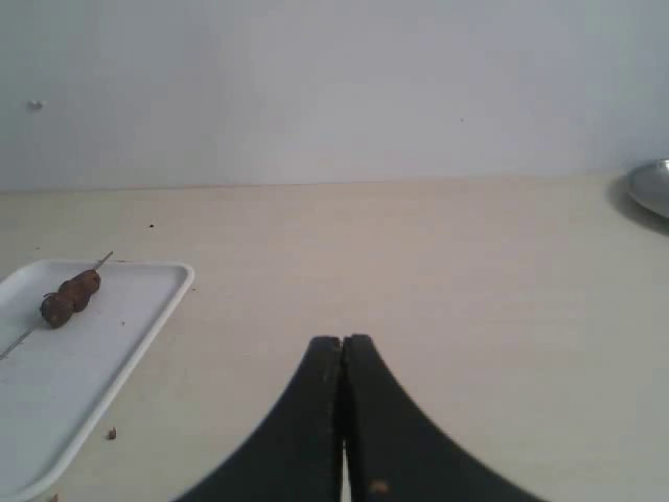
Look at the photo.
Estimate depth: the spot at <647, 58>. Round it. The spot at <647, 58> has a depth from the camera of 22in.
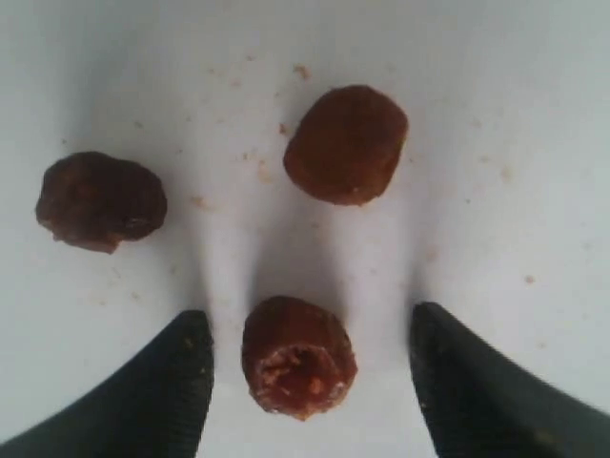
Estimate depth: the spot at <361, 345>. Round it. The spot at <361, 345> has a depth from the camera of 5in.
